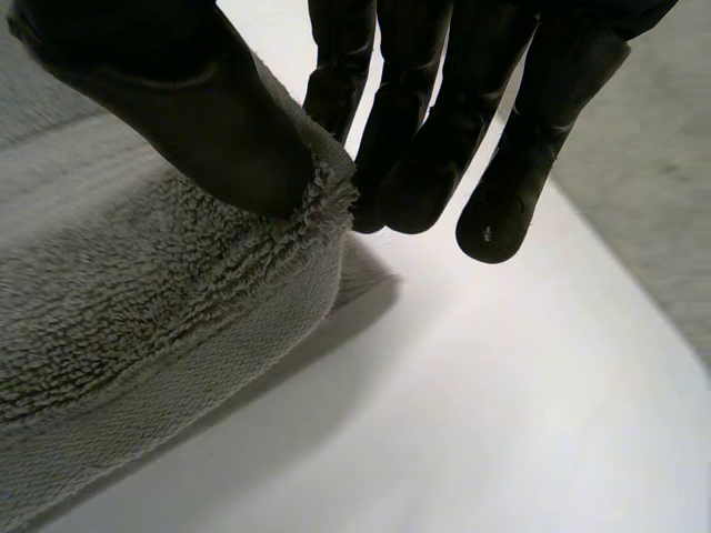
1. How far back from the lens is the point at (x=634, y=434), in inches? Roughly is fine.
14 in
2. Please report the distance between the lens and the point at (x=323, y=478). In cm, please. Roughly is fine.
19 cm
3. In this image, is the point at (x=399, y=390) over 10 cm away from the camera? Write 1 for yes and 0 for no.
1
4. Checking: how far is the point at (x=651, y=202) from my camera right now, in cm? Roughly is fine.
52 cm
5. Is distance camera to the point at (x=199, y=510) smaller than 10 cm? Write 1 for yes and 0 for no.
0
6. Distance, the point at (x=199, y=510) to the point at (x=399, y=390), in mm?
113 mm
